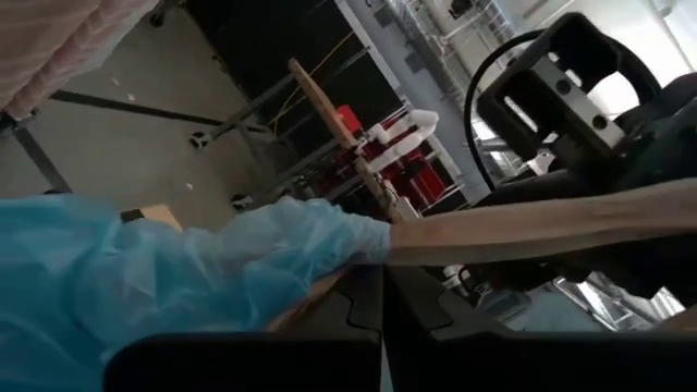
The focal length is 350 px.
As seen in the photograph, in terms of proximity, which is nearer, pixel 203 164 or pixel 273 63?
pixel 203 164

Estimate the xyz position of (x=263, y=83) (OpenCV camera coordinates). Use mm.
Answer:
(-1152, -1519, 4608)

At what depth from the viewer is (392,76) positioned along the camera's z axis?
4671 mm

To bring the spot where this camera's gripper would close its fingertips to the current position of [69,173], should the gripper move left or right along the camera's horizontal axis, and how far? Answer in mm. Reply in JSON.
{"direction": "left", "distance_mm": 1253}

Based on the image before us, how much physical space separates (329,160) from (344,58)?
220.5 centimetres

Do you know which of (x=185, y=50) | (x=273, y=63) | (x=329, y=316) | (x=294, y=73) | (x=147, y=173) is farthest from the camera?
(x=273, y=63)

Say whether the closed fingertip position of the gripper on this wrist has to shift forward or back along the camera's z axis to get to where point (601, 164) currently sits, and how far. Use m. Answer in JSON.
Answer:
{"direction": "forward", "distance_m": 0.032}

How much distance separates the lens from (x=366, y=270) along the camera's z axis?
0.279 feet

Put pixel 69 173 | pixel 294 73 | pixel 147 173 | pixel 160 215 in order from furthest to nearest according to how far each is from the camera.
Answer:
pixel 294 73 → pixel 147 173 → pixel 69 173 → pixel 160 215

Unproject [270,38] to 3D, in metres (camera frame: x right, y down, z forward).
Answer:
(-1.053, -2.106, 4.601)

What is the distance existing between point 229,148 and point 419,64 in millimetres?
2835

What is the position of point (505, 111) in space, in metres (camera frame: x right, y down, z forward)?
(0.062, -0.035, 0.139)

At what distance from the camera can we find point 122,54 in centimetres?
262.1

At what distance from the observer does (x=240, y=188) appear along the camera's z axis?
299.2cm

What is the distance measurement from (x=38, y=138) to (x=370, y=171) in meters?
1.84

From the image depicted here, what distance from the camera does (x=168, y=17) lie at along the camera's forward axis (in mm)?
4050

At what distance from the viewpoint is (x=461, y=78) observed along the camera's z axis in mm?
4518

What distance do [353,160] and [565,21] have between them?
2619 millimetres

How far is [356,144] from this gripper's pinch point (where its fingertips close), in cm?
261.2

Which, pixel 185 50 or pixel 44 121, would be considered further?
pixel 185 50

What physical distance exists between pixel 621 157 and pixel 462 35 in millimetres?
4697

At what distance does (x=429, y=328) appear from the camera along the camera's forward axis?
6.1cm

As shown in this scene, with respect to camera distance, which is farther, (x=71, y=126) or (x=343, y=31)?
(x=343, y=31)

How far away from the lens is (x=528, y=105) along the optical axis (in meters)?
0.15

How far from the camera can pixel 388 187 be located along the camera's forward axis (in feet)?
8.76

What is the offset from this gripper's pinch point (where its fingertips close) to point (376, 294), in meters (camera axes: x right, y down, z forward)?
(-0.005, 0.001, -0.037)

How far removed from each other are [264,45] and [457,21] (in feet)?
8.05
